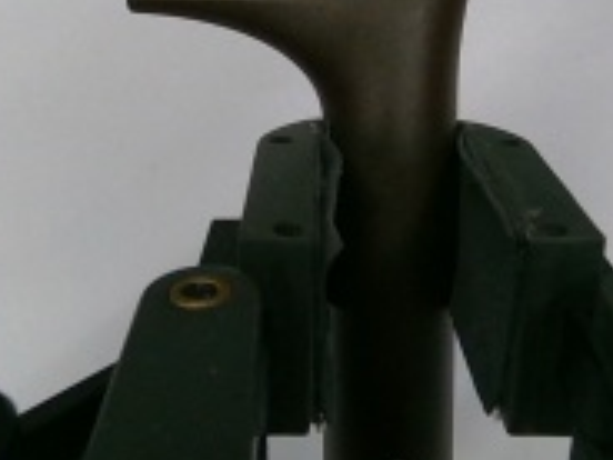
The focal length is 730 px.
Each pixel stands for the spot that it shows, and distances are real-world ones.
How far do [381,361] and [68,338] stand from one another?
10.2 cm

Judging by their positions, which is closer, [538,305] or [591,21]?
[538,305]

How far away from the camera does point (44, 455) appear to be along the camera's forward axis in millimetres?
68

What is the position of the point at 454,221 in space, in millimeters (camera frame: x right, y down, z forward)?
(21, -1, 100)

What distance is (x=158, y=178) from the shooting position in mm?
191

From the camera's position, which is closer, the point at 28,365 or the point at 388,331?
the point at 388,331

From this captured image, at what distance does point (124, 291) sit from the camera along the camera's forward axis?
17.8cm

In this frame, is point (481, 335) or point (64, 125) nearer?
point (481, 335)

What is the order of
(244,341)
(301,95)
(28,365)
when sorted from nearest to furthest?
1. (244,341)
2. (28,365)
3. (301,95)

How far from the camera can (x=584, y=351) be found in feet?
0.251

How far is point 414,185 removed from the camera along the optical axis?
0.097m

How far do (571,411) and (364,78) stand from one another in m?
0.047

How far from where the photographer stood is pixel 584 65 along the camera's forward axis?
0.645ft

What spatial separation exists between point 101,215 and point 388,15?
0.381 ft

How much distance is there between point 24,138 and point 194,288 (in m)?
0.143

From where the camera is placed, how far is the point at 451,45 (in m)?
0.096

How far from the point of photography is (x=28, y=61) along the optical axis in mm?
210

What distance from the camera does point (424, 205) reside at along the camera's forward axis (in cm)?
9.8

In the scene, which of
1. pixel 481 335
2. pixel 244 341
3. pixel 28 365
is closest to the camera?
pixel 244 341

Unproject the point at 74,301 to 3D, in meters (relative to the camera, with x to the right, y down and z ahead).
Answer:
(-0.055, 0.017, 0.178)

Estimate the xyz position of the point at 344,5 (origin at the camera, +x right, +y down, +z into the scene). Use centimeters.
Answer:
(0.5, -2.9, 9.2)

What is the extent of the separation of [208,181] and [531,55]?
9.7cm
